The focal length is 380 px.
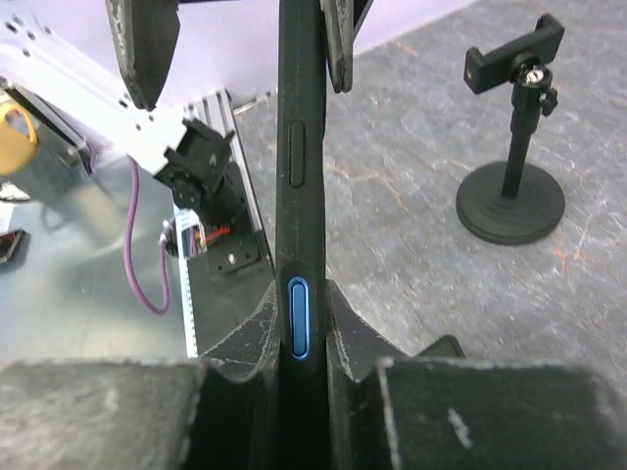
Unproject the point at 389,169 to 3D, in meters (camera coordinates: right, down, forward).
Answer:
(0.105, -0.090, 0.521)

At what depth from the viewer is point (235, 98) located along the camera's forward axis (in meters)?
0.75

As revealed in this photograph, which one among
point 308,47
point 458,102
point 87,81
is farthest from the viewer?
point 458,102

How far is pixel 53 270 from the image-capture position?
0.61 m

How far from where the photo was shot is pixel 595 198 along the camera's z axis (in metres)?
0.42

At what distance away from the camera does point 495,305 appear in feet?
1.27

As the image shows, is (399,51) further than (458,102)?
Yes

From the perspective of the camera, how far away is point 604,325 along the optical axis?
351 millimetres

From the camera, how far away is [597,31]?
544mm

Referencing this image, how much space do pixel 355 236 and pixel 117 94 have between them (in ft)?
1.01

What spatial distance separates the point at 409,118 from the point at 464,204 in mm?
181

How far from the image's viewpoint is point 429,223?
1.510 ft

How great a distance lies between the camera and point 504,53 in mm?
306

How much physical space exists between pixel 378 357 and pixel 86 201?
0.74 metres

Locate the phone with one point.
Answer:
(11, 245)

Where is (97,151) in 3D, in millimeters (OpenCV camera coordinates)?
(-424, -167, 752)

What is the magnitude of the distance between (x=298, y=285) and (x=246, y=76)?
2.402ft

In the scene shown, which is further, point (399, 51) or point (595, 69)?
point (399, 51)
